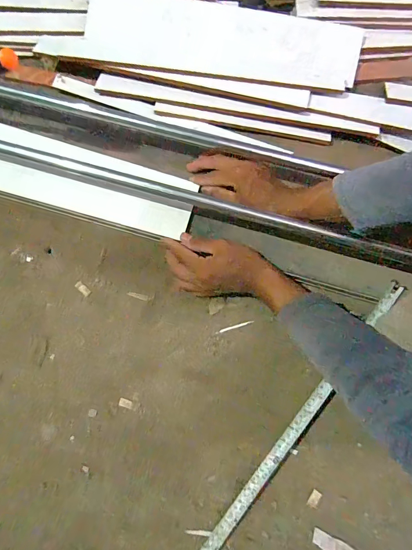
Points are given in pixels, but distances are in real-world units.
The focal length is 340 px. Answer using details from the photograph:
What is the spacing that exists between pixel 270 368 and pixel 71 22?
2.350ft

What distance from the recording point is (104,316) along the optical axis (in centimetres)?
53.8

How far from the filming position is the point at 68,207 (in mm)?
529

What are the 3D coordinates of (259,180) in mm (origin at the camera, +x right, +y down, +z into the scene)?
(75, -137, 484)

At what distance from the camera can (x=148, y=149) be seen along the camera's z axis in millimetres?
556

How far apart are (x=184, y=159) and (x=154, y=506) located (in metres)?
0.517

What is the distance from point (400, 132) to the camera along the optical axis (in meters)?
0.581

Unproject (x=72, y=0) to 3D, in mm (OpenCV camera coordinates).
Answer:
(-264, -540, 620)

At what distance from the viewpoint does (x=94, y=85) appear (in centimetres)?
60.1

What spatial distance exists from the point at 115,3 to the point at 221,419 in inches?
29.25

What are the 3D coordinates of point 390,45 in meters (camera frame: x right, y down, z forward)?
(0.345, -0.434, 0.633)

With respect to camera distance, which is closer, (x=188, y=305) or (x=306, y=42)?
(x=188, y=305)

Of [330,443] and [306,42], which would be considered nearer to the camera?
[330,443]

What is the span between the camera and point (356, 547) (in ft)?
1.617

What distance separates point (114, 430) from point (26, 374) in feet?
0.527

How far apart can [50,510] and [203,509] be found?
21.5 cm

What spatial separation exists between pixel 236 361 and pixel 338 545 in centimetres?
26.9

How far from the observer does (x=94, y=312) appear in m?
0.539

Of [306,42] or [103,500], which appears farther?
[306,42]

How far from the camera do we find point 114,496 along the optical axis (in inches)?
19.67

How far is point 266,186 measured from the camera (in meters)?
0.481
